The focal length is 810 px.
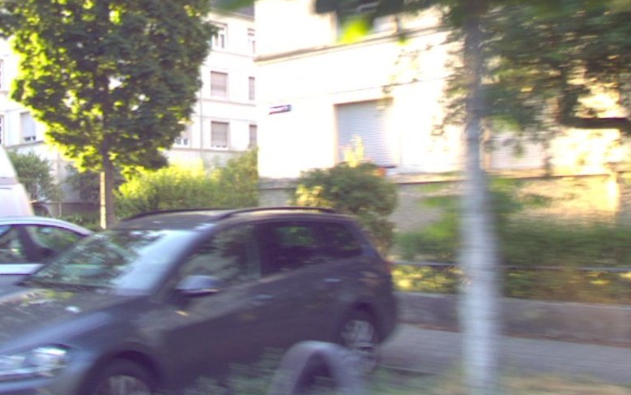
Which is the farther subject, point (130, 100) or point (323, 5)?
point (130, 100)

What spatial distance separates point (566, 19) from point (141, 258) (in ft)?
17.3

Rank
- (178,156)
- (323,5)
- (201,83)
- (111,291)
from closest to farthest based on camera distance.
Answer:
(323,5), (111,291), (201,83), (178,156)

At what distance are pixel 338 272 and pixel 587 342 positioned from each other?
129 inches

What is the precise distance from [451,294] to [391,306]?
285cm

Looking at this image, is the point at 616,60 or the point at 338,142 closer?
the point at 616,60

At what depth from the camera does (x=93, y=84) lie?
1645 cm

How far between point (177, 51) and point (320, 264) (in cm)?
1086

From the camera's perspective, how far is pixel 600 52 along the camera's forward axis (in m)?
9.18

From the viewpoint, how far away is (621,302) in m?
9.82

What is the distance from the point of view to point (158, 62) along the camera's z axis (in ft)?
53.7

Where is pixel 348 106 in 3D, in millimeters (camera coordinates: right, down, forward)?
(691, -2037, 19093)

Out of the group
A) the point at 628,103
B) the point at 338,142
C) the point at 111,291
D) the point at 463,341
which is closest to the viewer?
the point at 111,291

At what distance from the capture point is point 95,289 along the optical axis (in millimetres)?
5196

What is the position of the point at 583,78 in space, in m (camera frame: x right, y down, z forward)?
(2.92, -1.30, 9.80)

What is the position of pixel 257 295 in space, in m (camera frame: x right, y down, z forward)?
(-0.41, 0.66, 5.61)

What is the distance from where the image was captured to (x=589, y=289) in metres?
9.18

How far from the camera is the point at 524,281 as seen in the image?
9532mm

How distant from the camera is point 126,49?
50.9ft

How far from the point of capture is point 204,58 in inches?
686

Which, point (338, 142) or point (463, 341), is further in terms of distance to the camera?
point (338, 142)

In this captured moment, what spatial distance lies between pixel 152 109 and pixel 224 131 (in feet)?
113

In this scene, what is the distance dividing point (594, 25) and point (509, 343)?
3539 mm
